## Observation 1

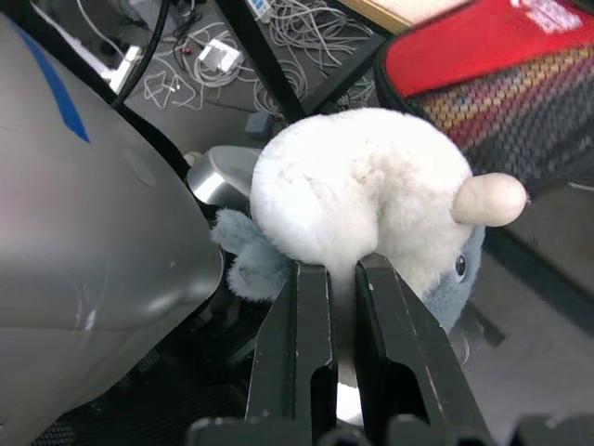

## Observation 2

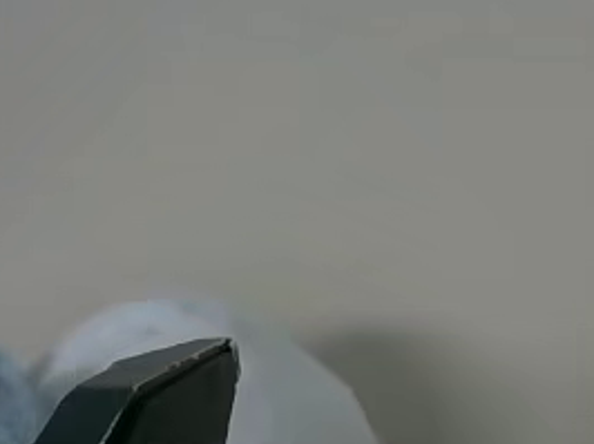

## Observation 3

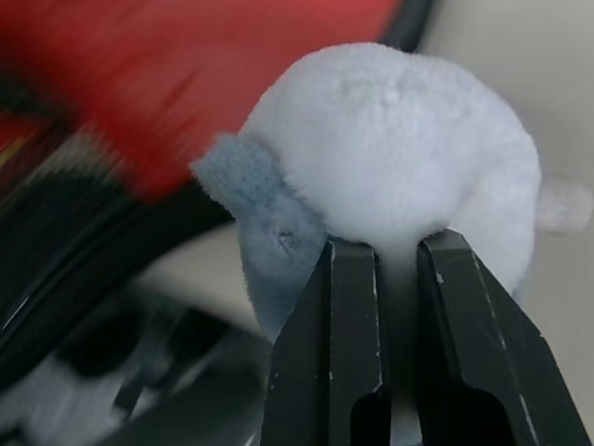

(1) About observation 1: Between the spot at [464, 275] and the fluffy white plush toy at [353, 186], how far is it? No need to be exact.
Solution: 53 mm
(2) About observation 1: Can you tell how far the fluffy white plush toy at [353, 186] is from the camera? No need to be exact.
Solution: 93 mm
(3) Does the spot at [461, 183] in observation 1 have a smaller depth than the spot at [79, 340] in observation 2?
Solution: yes
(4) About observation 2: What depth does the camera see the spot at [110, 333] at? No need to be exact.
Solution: 157 mm
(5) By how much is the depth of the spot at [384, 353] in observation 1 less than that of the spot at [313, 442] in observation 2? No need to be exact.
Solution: 100 mm
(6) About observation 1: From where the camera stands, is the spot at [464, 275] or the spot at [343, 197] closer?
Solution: the spot at [343, 197]
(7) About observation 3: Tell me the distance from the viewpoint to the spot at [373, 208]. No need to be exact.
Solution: 86 mm
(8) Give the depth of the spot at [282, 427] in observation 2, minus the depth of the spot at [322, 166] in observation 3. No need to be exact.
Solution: 73 mm
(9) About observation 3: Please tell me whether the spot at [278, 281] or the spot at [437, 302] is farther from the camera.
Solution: the spot at [278, 281]
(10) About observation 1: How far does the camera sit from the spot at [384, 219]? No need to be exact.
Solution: 99 mm
